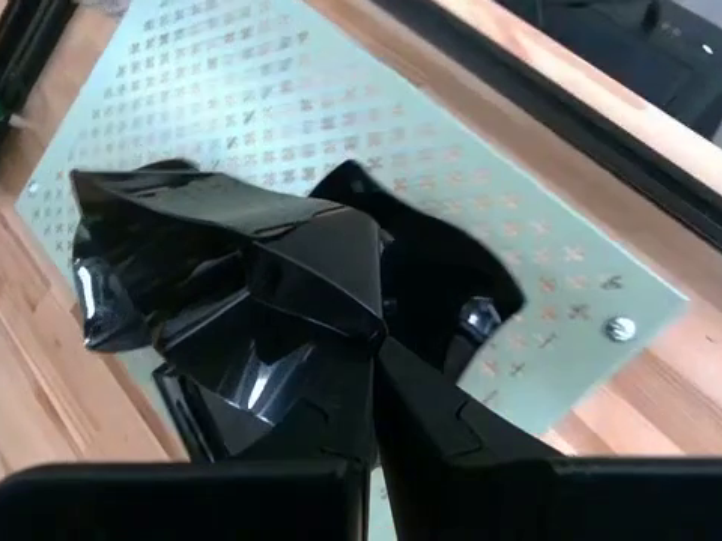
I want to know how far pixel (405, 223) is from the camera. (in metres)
0.174

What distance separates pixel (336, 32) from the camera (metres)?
0.229

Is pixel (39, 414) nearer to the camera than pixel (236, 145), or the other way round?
pixel (236, 145)

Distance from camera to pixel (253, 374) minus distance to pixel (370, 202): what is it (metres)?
-0.057

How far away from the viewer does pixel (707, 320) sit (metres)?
0.289

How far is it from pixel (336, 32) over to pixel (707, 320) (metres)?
0.259

